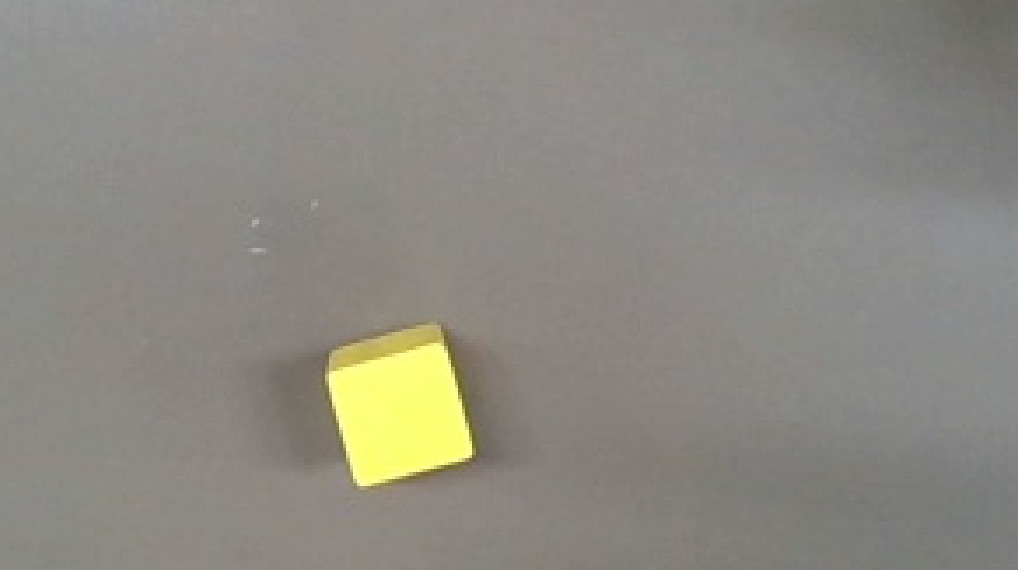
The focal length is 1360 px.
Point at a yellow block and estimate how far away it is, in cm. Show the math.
Location: (393, 389)
Edges: (337, 421), (455, 390)
Span in the image = √((455 − 337)² + (421 − 390)²) = 122 px
Physical span ≈ 4.9 cm
Depth = focal length × physical span ÷ span in the image = 1360 × 4.9 ÷ 122 = 54.6 cm
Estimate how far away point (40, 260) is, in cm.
58.5
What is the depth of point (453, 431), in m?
0.540
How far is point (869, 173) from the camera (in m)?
0.582
